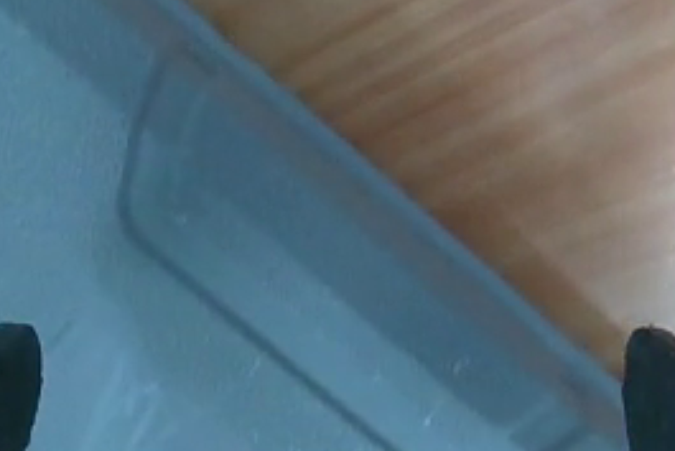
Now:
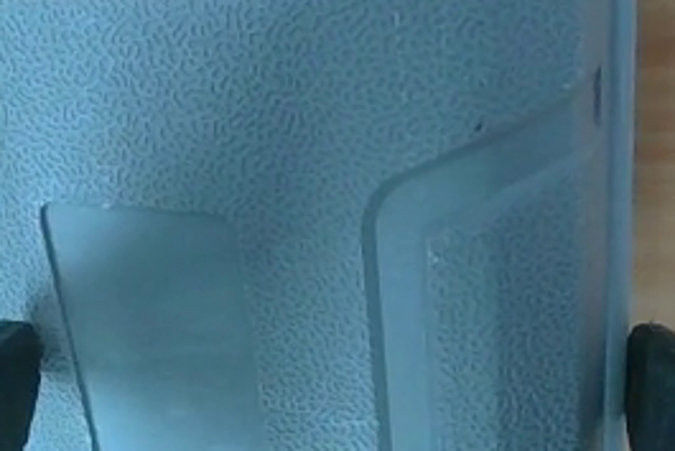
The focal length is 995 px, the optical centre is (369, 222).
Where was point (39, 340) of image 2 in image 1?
moved
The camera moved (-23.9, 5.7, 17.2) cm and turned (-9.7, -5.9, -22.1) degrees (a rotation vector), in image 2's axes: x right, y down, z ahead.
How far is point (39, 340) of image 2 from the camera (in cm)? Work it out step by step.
Same point in image 1: it moved, so can't triangulate
Depth by eye ≈ 14.5 cm
